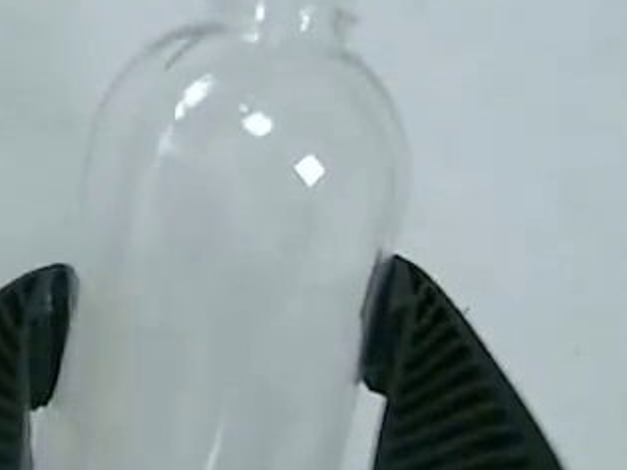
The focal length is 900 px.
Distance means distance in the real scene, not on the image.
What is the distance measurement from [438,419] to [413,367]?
11 millimetres

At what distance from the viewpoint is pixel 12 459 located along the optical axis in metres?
0.095

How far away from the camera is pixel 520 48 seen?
210 millimetres

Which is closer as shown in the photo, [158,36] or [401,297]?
[401,297]

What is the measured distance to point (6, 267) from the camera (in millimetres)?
185

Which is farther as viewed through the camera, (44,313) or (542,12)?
(542,12)

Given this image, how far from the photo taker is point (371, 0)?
201 millimetres

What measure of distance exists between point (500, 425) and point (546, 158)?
12.1 cm

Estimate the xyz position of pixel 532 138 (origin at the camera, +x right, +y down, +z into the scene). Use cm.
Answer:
(5.0, -2.2, 21.1)

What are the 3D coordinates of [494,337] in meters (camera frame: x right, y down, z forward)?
(0.041, 0.023, 0.211)

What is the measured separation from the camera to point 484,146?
0.685 feet

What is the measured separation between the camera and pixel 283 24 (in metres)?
0.195

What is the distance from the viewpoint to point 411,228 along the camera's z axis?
20.5cm

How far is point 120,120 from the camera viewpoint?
18.7 centimetres

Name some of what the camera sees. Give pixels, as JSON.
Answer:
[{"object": "uncapped bottle", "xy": [247, 222]}]

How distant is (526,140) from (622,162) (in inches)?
0.94

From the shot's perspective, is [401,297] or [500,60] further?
[500,60]

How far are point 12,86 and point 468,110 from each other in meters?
0.101
